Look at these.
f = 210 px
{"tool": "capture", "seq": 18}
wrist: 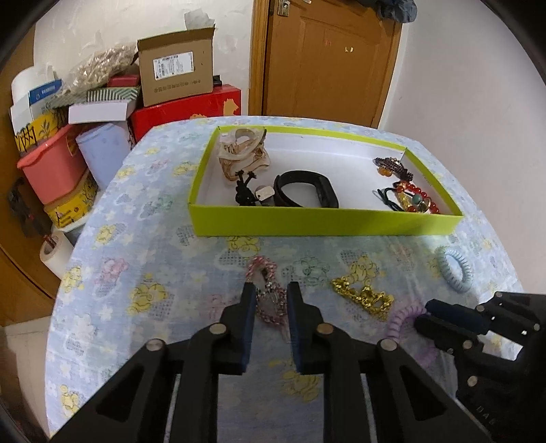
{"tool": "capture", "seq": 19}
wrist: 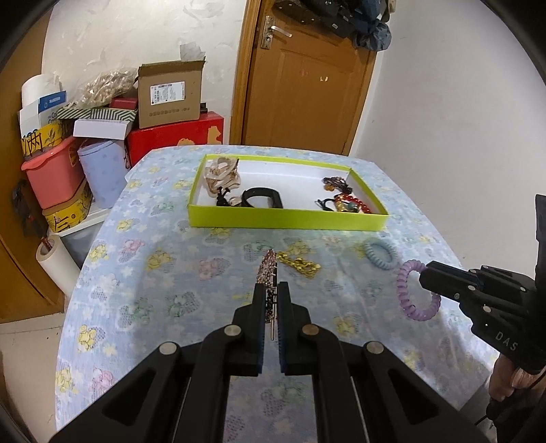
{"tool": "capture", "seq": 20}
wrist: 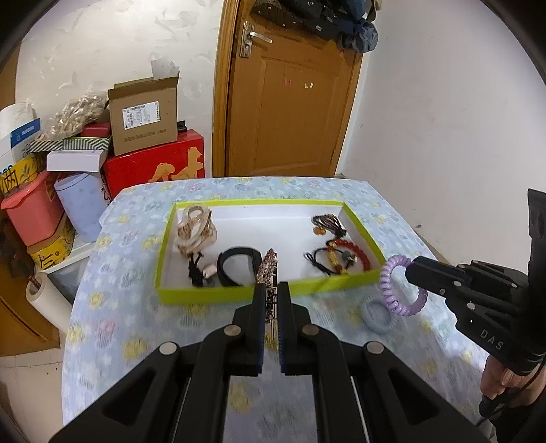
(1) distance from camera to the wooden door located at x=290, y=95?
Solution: about 35.1 inches
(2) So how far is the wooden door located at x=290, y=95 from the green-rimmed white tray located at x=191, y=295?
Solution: about 41.2 inches
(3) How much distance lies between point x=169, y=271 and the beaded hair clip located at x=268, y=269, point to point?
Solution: about 5.9 inches
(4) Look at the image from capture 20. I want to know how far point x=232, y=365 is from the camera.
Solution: about 2.6 inches
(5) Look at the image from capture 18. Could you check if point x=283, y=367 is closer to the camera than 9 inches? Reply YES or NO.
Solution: YES
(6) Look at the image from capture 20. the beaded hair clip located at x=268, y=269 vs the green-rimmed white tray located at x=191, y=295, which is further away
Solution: the green-rimmed white tray
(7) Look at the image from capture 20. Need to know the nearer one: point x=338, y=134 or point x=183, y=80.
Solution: point x=183, y=80
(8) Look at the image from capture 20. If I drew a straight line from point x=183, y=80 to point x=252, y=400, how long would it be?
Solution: about 38.3 inches
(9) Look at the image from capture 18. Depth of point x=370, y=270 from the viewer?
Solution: about 5.9 inches
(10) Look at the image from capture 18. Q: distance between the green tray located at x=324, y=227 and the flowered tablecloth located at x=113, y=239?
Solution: about 7.3 inches
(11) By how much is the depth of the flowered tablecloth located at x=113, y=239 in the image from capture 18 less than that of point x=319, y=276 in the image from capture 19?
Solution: 2.7 inches
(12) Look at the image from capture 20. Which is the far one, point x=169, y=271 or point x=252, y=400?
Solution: point x=169, y=271
